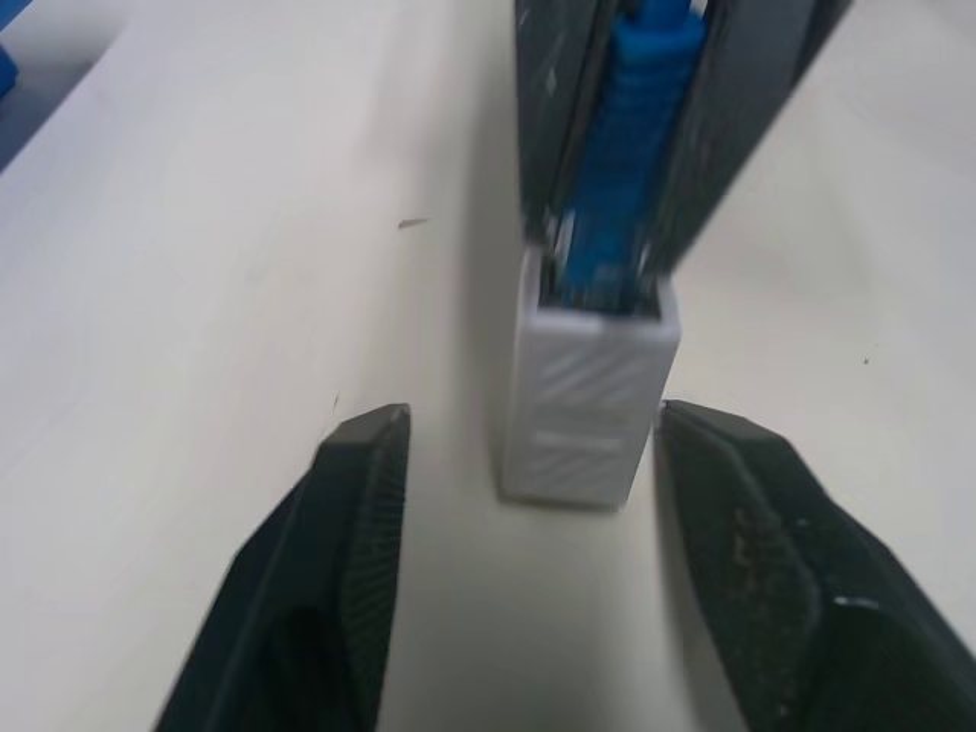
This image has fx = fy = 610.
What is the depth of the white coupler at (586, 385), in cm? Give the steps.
Actual size ≈ 2.0 cm
Opposite edges: (512, 374), (661, 396)
Size in the image = √((661 - 512)² + (396 - 374)²) = 151 px
Depth = focal length · actual size / size in the image = 610 · 2.0 / 151 = 8.1 cm
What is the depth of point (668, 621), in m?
0.089
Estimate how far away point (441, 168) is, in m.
0.152
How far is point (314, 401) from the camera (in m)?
0.114
